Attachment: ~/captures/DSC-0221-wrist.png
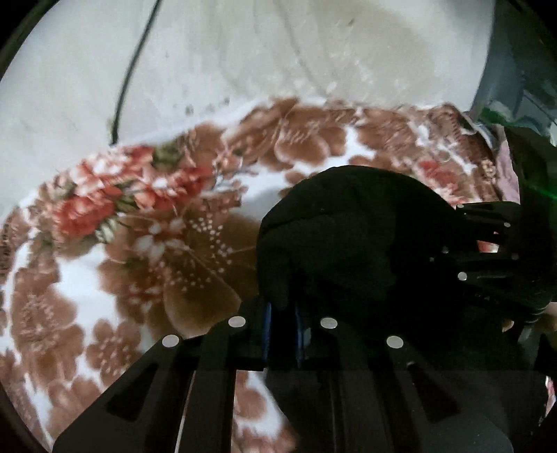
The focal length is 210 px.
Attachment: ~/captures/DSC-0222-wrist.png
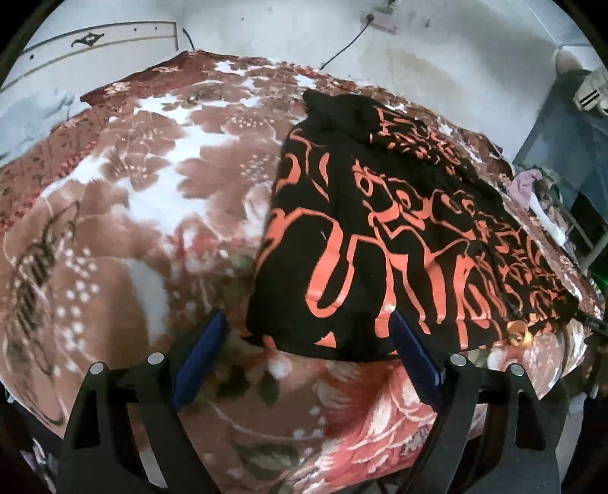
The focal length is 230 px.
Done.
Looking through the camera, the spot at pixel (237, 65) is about 27.4in away.
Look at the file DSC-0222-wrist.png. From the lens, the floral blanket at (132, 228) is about 4.8in away.
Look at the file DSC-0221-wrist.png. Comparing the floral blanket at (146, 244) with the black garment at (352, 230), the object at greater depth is the floral blanket.
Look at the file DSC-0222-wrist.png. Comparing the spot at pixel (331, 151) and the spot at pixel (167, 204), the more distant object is the spot at pixel (331, 151).
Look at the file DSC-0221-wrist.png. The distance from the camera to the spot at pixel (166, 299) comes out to 7.4in.
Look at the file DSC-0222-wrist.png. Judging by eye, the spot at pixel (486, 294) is 6.7in from the camera.
